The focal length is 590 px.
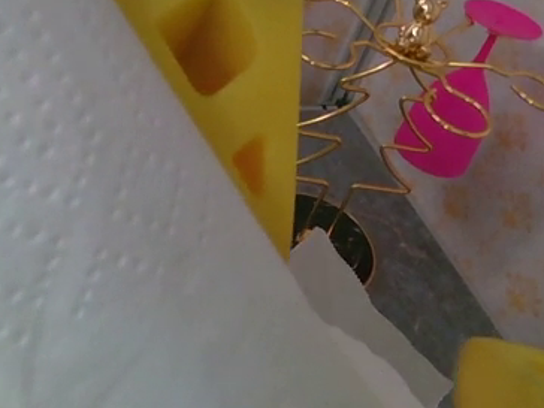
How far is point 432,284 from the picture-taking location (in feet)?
2.381

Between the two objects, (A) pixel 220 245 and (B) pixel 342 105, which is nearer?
(A) pixel 220 245

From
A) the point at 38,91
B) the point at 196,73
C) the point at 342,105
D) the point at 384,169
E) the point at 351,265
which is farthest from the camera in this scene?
the point at 342,105

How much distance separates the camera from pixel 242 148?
0.067 meters

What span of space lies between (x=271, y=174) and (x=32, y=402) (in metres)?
0.034

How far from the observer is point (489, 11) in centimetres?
55.1

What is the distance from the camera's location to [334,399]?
65mm

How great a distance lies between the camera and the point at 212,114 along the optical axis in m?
0.063

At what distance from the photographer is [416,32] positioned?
1.572 ft

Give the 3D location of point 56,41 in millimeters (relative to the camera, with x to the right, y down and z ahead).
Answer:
(-19, -14, 49)

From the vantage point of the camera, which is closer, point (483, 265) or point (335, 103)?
point (483, 265)

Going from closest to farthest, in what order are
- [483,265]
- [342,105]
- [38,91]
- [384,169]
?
[38,91] < [483,265] < [384,169] < [342,105]

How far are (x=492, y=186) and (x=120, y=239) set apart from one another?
73.5 centimetres

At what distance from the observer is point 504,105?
0.703 metres

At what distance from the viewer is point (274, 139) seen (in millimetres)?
68

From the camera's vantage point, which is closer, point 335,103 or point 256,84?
point 256,84

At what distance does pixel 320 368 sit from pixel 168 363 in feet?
0.059

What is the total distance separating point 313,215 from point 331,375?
2.085 ft

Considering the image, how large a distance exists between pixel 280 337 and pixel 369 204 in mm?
741

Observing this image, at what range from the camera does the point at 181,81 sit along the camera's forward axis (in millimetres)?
61

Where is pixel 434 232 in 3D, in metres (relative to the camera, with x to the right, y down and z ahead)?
(0.212, 0.036, 0.794)

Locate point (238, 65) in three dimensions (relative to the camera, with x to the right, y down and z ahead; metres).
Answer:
(-0.004, -0.017, 0.069)
